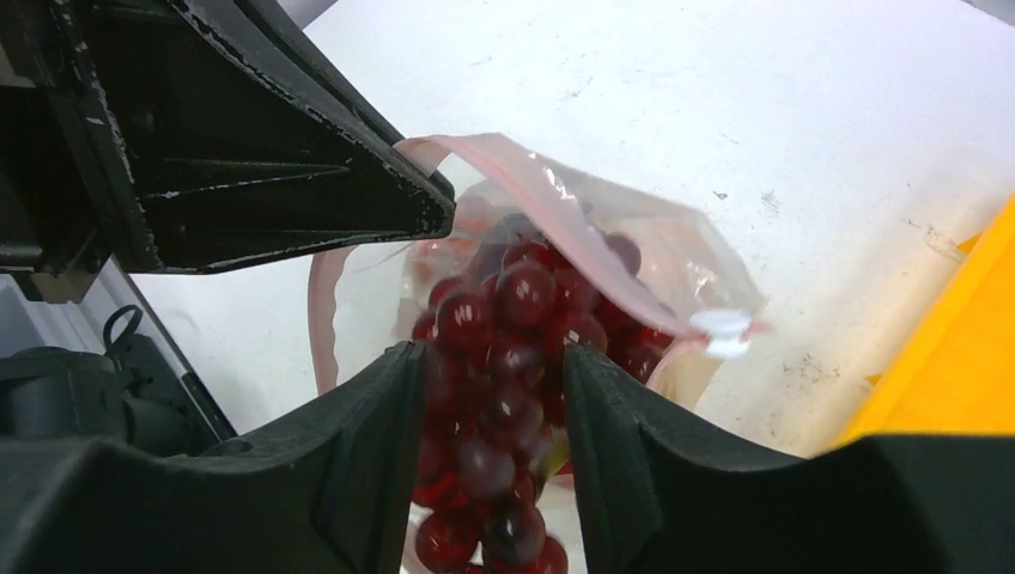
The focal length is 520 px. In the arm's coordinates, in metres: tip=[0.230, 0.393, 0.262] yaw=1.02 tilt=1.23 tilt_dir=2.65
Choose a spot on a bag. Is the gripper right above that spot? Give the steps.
Bag: at (632, 299)
Where the gripper would land: (498, 356)
Offset right in the image ≈ 0.040 m
Offset up in the image ≈ 0.010 m
Image right, in the arm's axes = (cos(yaw), sin(yaw)) = (cos(1.02), sin(1.02)) = (0.523, 0.852)
Image up, in the arm's axes = (-sin(yaw), cos(yaw)) = (-0.852, 0.523)
Move = offset right × image right + offset up × image up = 0.040 × (0.523, 0.852) + 0.010 × (-0.852, 0.523) = (0.012, 0.039) m
Target = tip + move = (0.230, 0.393) + (0.012, 0.039) = (0.242, 0.432) m
Length of the move = √(0.012² + 0.039²) = 0.041 m
Lined up (within 0.02 m)? 0.041 ≥ 0.02, so no
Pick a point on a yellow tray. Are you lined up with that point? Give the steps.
Yellow tray: at (942, 394)
Where the gripper would land: (498, 356)
Offset right in the image ≈ 0.265 m
Offset up in the image ≈ 0.016 m, after correcting for the viewing angle (in raw pixels, the point is below the landing spot)
Image right, in the arm's axes = (cos(yaw), sin(yaw)) = (cos(1.02), sin(1.02)) = (0.523, 0.852)
Image up, in the arm's axes = (-sin(yaw), cos(yaw)) = (-0.852, 0.523)
Move = offset right × image right + offset up × image up = 0.265 × (0.523, 0.852) + 0.016 × (-0.852, 0.523) = (0.125, 0.234) m
Target = tip + move = (0.230, 0.393) + (0.125, 0.234) = (0.355, 0.627) m
Length of the move = √(0.125² + 0.234²) = 0.265 m
Lined up (within 0.02 m)? 0.265 ≥ 0.02, so no
